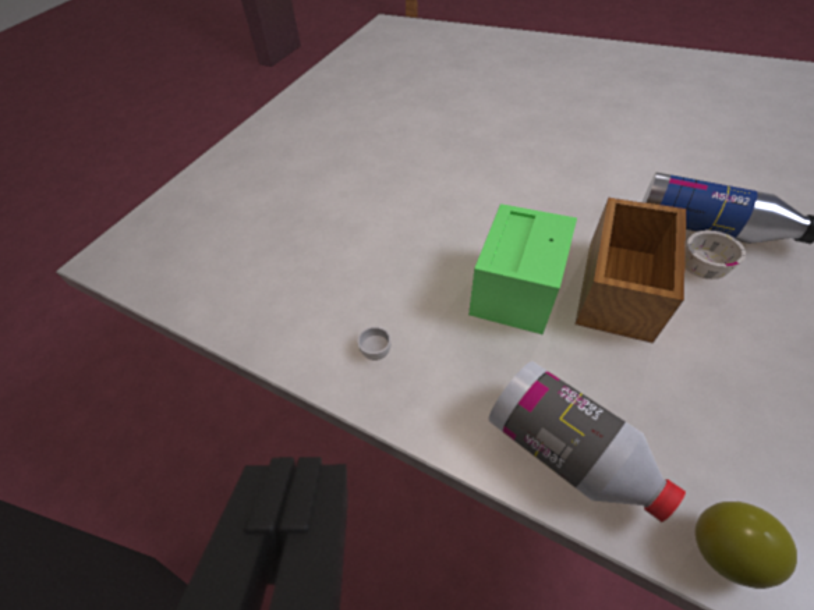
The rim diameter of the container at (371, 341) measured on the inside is 32 mm.
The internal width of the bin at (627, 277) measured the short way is 60 mm.
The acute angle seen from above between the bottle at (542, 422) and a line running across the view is 43 degrees.
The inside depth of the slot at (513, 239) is 5 mm.
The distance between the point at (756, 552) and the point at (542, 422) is 152 mm.
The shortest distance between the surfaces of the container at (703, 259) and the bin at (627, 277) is 19 mm.
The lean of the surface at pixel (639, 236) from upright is 0 degrees.
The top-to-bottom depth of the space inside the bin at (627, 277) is 62 mm.
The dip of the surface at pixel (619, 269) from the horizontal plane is 0 degrees.
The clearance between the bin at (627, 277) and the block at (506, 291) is 27 mm.
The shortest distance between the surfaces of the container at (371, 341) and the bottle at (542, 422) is 126 mm.
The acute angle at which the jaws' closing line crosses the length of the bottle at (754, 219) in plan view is 29 degrees.
